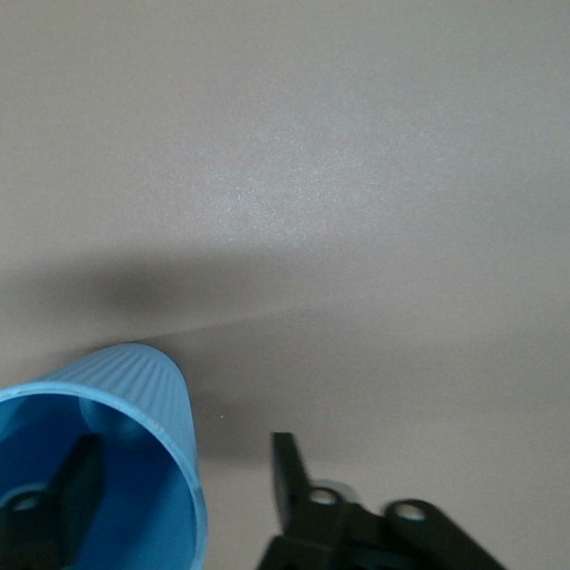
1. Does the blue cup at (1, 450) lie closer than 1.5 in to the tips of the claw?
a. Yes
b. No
b
